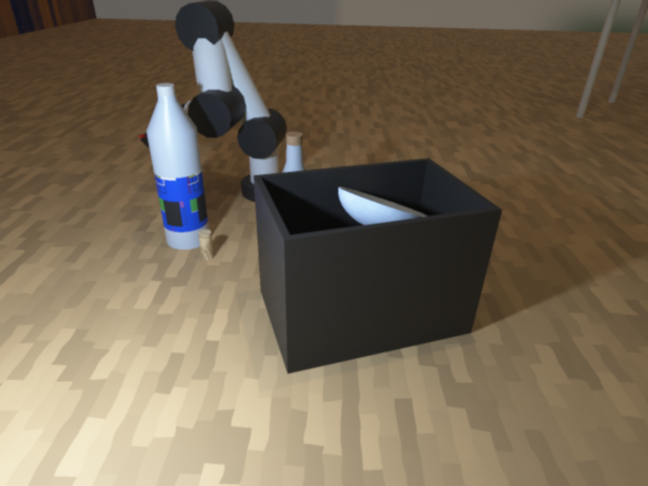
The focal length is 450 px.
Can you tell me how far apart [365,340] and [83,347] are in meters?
0.419

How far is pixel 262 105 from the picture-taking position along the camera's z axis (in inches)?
40.54

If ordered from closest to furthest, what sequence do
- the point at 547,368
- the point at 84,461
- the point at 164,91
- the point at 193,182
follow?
the point at 84,461 < the point at 547,368 < the point at 164,91 < the point at 193,182

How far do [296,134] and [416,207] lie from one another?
0.255 meters

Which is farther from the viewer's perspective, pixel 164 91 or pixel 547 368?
pixel 164 91

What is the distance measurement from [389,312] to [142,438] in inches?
13.89

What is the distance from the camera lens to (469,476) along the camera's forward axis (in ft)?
1.698

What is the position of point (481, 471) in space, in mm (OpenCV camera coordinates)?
(181, 263, 523)

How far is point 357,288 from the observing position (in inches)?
23.68

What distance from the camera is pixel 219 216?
3.411 feet

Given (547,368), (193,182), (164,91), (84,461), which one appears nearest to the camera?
(84,461)

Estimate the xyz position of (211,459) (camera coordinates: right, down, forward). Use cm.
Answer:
(-13.0, 25.2, 52.8)

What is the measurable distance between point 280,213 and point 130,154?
848 mm

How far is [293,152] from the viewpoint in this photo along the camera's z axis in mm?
833

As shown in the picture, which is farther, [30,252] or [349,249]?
[30,252]

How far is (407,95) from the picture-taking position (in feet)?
6.825

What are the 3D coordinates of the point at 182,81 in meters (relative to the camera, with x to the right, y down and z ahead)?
(-0.694, -0.794, 2.233)

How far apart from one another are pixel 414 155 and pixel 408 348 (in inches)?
33.53

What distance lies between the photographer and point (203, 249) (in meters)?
0.871

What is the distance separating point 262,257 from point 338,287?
175 mm

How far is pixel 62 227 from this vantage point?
982 mm

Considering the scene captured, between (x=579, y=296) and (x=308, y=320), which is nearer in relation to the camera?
(x=308, y=320)

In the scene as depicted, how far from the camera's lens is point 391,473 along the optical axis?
519 mm
